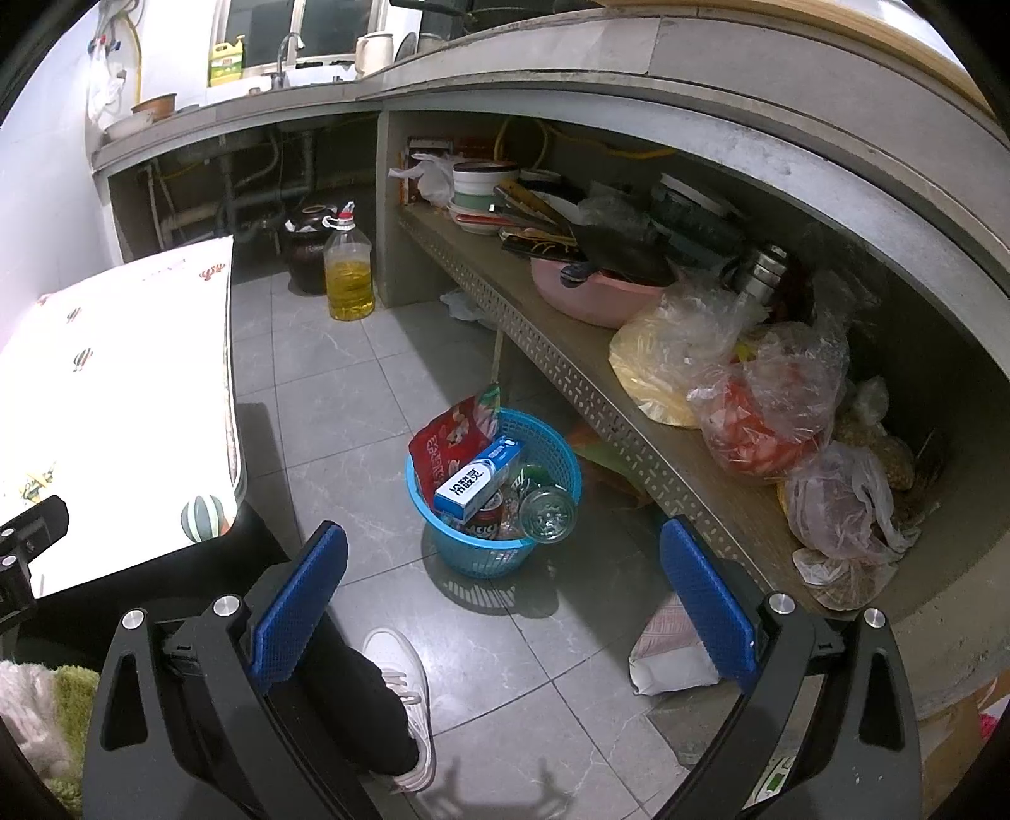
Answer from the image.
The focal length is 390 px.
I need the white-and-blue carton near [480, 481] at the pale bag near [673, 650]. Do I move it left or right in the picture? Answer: right
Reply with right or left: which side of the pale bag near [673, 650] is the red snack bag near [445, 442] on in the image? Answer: left
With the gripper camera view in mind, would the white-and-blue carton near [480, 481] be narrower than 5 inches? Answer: yes
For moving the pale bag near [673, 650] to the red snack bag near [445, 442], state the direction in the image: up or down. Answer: up
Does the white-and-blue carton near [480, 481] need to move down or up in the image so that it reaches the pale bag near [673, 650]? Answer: down
